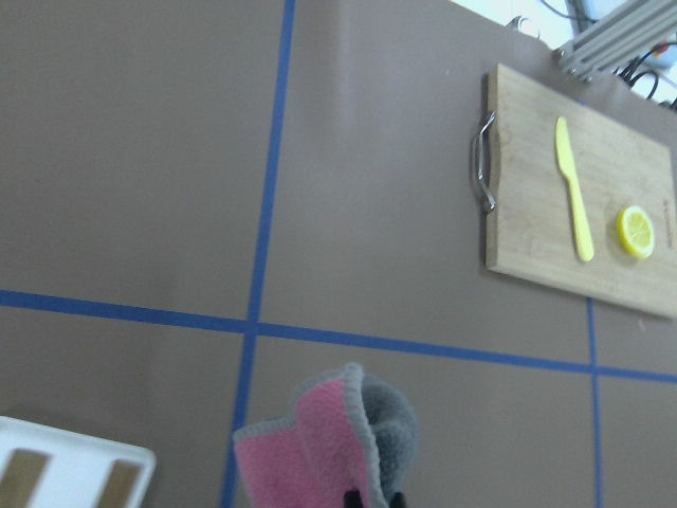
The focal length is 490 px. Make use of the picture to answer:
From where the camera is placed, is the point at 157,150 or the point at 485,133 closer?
the point at 157,150

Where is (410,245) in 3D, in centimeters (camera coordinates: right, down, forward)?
(6.8, -1.1, 46.3)

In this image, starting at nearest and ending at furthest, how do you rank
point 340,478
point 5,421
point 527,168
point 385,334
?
point 340,478, point 5,421, point 385,334, point 527,168

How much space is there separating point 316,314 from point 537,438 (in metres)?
0.265

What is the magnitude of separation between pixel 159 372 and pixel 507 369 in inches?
12.84

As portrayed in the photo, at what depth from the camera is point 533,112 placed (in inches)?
22.00

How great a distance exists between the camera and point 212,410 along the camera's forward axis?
350 mm

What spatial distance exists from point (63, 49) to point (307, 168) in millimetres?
201

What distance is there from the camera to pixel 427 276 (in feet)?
1.523

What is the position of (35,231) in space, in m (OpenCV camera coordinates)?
(-0.200, -0.017, 0.323)

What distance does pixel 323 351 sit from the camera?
399 mm

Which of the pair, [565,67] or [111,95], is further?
[565,67]

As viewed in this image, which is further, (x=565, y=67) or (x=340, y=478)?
(x=565, y=67)

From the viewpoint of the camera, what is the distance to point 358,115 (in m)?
0.465

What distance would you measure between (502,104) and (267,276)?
335mm

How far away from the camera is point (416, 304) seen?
1.480 feet

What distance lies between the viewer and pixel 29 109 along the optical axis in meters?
0.337

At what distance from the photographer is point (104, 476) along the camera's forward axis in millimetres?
310

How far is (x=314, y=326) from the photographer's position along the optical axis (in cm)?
40.0

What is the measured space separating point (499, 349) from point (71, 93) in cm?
43.0

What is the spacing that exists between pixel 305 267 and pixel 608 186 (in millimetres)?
412

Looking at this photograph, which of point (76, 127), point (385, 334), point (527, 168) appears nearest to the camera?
point (76, 127)

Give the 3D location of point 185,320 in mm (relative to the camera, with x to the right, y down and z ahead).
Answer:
(-110, 46, 354)
